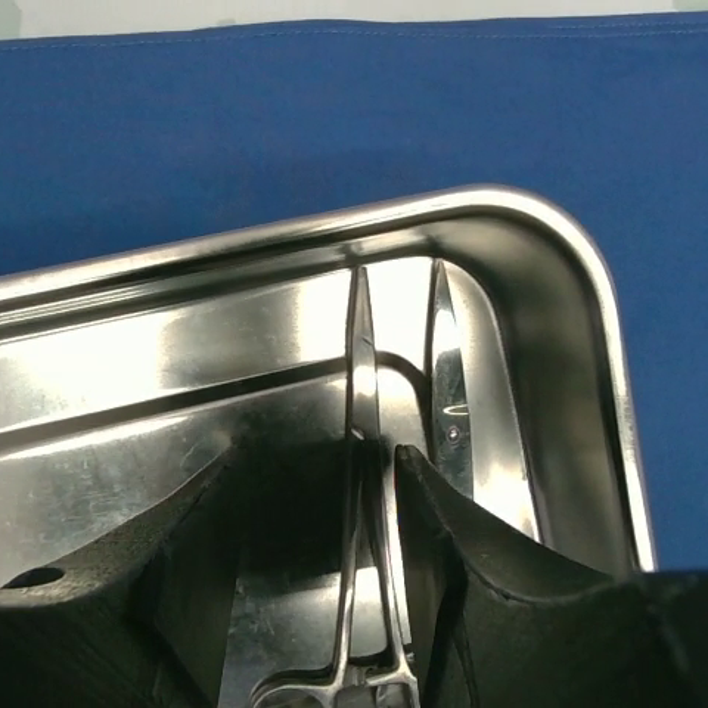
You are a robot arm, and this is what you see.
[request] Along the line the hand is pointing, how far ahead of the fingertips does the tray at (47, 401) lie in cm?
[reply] Roughly 1.0cm
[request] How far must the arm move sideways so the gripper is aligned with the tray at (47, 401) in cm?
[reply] Left: 7.1cm
